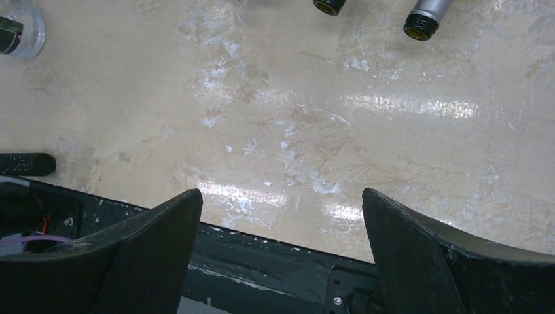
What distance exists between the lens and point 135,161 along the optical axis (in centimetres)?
43.1

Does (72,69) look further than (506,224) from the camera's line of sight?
Yes

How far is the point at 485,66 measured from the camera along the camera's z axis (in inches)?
11.24

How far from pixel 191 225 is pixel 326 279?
0.851ft

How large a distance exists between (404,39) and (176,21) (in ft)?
0.99

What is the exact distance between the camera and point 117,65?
1.414 ft

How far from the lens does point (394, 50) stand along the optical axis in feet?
1.02

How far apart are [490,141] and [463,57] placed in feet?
0.30

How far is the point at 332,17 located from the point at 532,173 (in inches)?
10.47

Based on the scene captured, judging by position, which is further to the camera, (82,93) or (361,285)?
(82,93)

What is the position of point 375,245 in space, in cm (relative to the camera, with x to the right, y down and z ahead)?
(4.2, 3.9, 12.9)

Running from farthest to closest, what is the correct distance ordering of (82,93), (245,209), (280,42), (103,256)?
(82,93), (245,209), (280,42), (103,256)

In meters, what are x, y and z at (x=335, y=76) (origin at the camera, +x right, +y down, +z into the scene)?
(0.062, -0.099, 0.333)

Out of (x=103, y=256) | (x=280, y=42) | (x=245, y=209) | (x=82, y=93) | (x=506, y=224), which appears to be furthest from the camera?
(x=82, y=93)

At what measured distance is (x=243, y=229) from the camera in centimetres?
38.1

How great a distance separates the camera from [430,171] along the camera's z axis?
308 millimetres

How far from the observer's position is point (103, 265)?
0.07 metres

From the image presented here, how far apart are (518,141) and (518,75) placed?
0.07m

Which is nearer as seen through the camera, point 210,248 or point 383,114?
point 383,114

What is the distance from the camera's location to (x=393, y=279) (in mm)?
111

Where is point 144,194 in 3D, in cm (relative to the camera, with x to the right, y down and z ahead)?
(-20.9, 5.1, 42.9)

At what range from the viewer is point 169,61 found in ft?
1.32

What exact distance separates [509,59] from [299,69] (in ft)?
0.71
